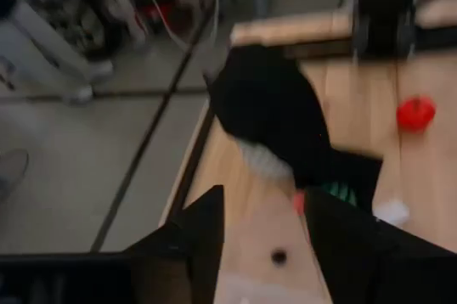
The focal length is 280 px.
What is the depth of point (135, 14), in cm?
290.4
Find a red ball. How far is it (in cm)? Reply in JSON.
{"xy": [416, 113], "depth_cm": 45.7}
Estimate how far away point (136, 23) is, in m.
3.09
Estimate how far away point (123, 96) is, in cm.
242.6
